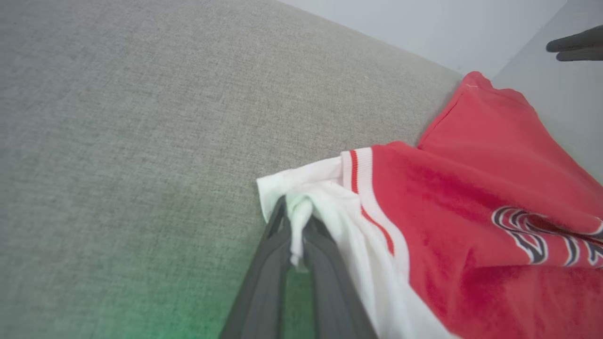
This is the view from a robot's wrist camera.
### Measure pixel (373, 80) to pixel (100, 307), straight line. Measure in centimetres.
roughly 21.8 centimetres

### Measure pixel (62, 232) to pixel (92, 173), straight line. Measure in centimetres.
roughly 2.6 centimetres

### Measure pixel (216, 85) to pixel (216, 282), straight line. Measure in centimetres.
roughly 11.0 centimetres

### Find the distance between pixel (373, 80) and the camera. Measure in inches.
roughly 7.9 inches

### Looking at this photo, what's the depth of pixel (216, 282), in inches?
roughly 3.4 inches

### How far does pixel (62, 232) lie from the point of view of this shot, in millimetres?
roughly 81 millimetres

